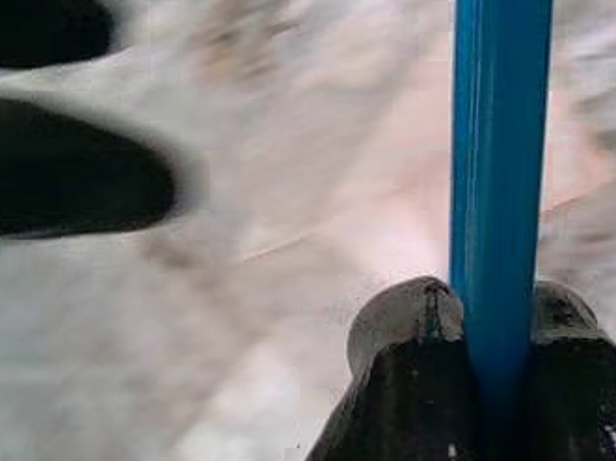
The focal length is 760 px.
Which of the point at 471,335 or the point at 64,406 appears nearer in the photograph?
the point at 471,335

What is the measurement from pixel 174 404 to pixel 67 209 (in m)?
0.74

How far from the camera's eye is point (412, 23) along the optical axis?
3.204 ft

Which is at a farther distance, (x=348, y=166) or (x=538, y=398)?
(x=348, y=166)

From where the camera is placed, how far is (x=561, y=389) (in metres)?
0.07

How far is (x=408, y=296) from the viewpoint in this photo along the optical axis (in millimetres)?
91

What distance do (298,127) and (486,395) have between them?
2.922 feet

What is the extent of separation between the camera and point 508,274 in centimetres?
6.9

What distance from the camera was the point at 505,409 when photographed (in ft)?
0.23

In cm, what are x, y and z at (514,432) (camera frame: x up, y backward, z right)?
(-2.0, -7.0, 2.0)

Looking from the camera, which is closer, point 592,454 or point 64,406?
point 592,454

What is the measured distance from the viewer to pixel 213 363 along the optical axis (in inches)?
33.30

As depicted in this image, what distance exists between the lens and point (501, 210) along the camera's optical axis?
0.223ft

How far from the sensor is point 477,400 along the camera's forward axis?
0.07 metres

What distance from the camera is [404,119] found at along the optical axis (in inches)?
36.05

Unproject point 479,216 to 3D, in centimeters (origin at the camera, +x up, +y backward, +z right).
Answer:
(0.1, -6.9, 1.6)

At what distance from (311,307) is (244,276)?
9.1cm

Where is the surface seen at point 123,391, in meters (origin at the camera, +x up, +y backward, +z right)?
(-0.180, -0.862, -0.202)

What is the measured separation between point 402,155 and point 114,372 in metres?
0.41

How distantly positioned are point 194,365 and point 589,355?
0.81m

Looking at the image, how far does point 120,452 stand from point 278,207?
323 mm
